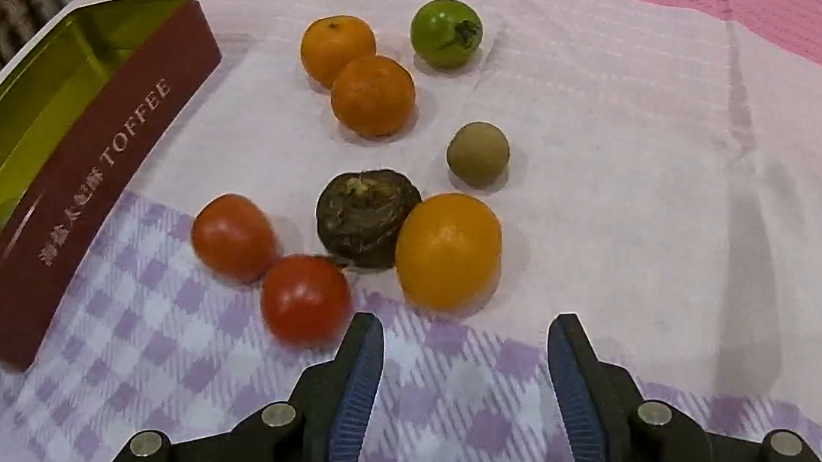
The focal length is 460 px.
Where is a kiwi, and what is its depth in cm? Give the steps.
Pixel: (477, 154)
Opposite edges: (457, 175), (501, 131)
Size in the image = √((501 - 457)² + (175 - 131)²) = 62 px
Actual size ≈ 2.5 cm
Depth = focal length × actual size / size in the image = 460 × 2.5 / 62 = 18.5 cm
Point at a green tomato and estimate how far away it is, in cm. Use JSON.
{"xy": [448, 32], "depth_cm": 21.6}
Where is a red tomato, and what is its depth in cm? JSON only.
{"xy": [306, 290], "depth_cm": 14.0}
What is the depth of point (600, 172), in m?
0.193
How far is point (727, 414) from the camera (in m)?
0.128
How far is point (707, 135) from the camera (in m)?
0.202
